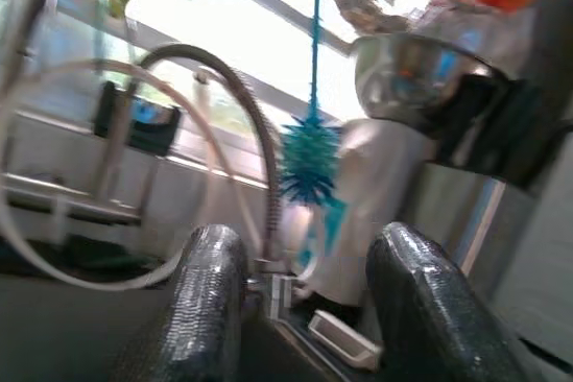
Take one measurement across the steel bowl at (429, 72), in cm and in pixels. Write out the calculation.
Physical size ≈ 15.5 cm
Opposite edges: (355, 81), (491, 66)
Apparent size = sqrt((491 - 355)^2 + (81 - 66)^2) = 137 px
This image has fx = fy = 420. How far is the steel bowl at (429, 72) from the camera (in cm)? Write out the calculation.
Depth = focal length * physical size / apparent size = 420 * 15.5 / 137 = 47.5 cm
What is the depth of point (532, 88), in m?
0.431
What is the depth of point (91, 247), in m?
0.439
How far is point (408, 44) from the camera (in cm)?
45.8
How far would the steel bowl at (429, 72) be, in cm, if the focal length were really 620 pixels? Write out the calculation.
Depth = focal length * physical size / apparent size = 620 * 15.5 / 137 = 70.1 cm
